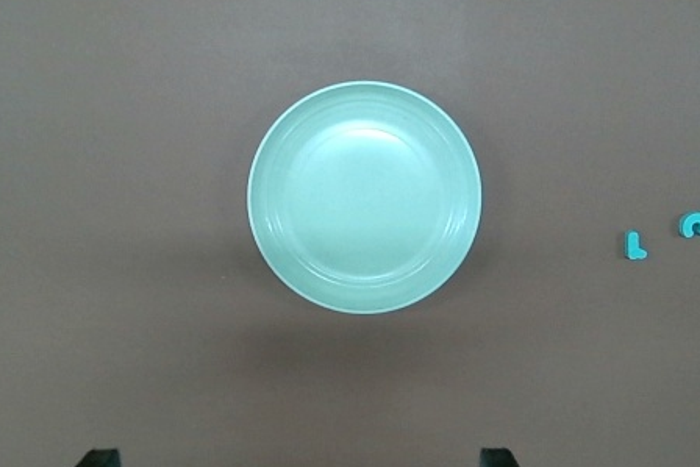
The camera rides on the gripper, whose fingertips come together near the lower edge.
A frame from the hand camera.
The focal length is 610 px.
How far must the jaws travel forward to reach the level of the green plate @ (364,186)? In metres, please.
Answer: Approx. 0.373 m.
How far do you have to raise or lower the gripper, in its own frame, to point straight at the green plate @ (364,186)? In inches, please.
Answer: Move the gripper 2.8 in up.
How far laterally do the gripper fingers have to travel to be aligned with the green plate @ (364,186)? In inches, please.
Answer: Something like 1.2 in to the right.
